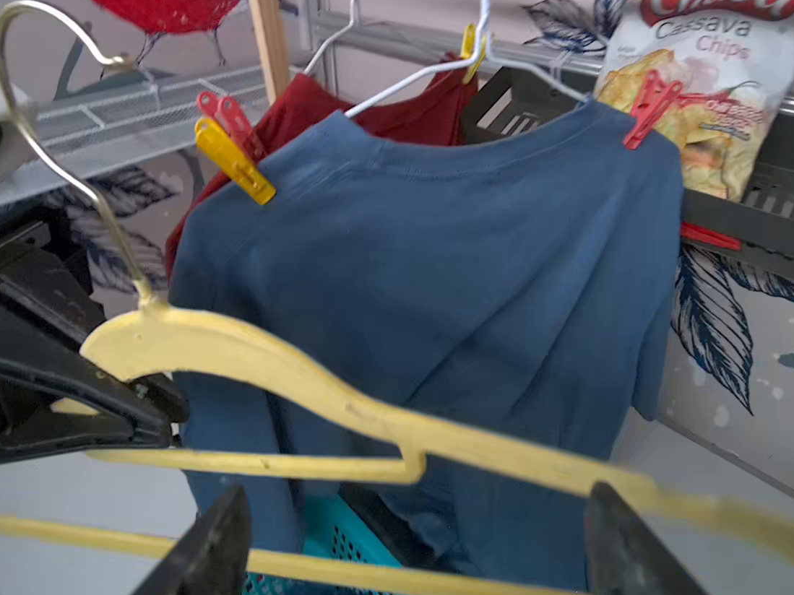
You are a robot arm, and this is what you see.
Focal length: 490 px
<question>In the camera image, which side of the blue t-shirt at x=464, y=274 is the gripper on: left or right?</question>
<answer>Left.</answer>
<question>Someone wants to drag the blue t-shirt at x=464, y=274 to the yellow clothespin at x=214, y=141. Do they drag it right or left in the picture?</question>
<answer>Left.</answer>
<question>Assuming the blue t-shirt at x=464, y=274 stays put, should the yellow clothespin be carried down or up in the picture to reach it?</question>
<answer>Down.</answer>
